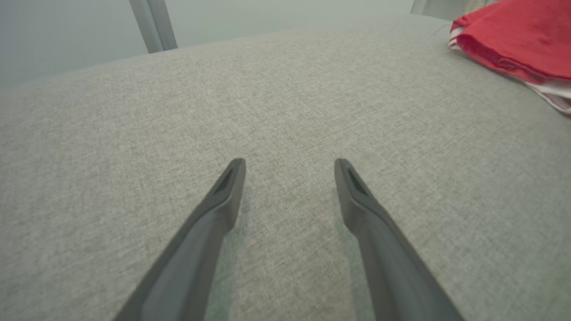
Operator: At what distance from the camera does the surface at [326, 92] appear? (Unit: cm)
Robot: 17.9 centimetres.
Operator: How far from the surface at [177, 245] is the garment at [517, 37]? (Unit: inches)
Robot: 14.1 inches.
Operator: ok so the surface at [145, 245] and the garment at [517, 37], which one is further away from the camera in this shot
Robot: The garment at [517, 37].
